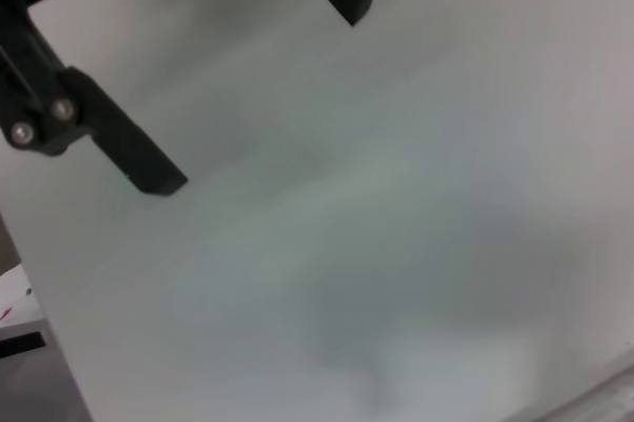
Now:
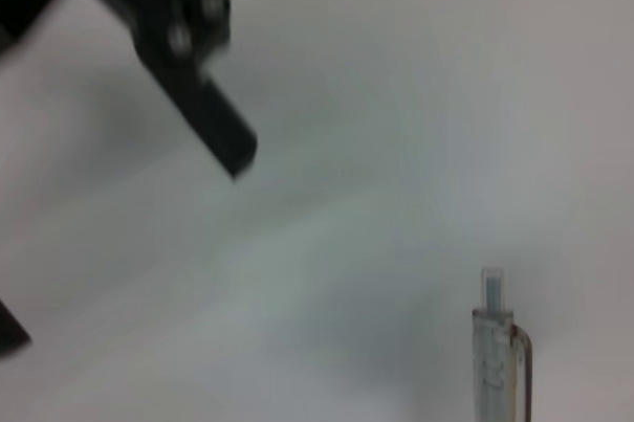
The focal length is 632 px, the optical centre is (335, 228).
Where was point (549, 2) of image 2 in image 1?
out of view
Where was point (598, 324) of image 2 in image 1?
out of view
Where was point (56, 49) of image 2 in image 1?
out of view
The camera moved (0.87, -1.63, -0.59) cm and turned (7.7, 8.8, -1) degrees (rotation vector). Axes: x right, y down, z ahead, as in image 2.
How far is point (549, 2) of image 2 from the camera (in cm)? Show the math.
In image 1: out of view, so can't triangulate
Estimated depth ≈ 26.5 cm
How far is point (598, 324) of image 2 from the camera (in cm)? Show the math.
In image 1: out of view, so can't triangulate
Estimated depth ≈ 25.2 cm
